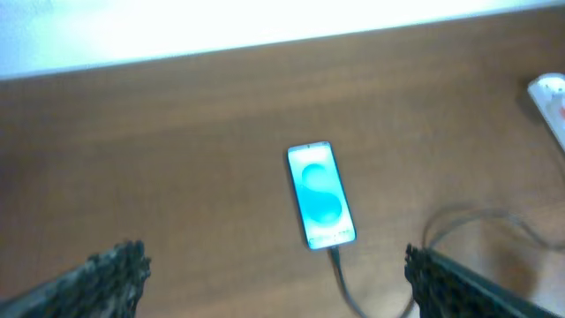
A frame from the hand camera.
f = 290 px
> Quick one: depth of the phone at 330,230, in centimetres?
about 42.8 centimetres
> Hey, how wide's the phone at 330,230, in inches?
about 2.9 inches
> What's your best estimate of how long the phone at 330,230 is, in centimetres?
about 16.5 centimetres
